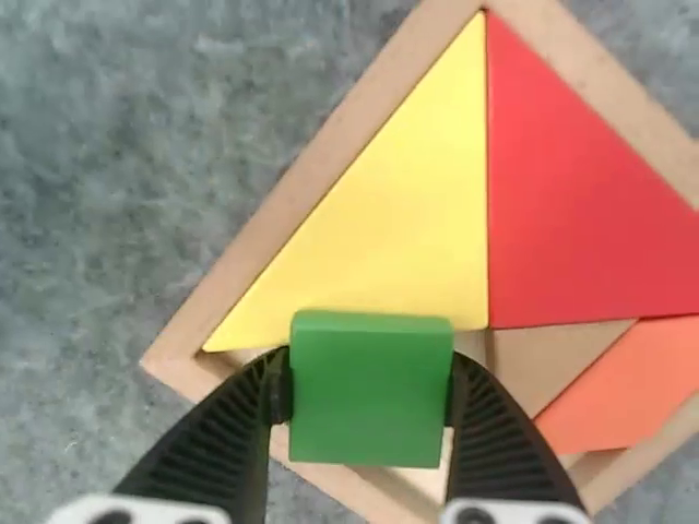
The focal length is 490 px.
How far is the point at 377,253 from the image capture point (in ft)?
0.413

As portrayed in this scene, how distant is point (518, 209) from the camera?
12.2 cm

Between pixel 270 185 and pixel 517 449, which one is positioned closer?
pixel 517 449

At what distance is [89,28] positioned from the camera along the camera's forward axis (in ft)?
0.362

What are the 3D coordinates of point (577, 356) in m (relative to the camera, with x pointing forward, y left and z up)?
(0.137, -0.061, -0.026)

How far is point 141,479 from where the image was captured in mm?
78

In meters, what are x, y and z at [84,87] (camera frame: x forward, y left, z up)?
(0.115, 0.064, 0.041)

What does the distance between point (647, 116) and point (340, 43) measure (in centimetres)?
7.2

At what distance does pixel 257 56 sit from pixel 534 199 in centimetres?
7.4

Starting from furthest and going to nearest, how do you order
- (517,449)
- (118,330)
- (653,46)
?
1. (118,330)
2. (653,46)
3. (517,449)

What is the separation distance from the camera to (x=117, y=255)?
0.425 ft

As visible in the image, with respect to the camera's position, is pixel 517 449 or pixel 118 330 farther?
pixel 118 330

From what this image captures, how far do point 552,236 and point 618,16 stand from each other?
0.166 ft

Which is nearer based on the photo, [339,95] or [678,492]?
[339,95]

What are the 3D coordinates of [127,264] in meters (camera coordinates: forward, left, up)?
(0.130, 0.061, -0.001)

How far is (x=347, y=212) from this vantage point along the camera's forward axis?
12.2 cm

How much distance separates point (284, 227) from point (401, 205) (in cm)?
3.0

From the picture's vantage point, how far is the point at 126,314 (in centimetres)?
13.6

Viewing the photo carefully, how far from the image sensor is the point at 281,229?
4.88 inches

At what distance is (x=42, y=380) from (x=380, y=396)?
100mm

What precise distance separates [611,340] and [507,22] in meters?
0.087

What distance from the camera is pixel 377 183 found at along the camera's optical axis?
119 millimetres

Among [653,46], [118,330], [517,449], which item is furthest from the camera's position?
[118,330]
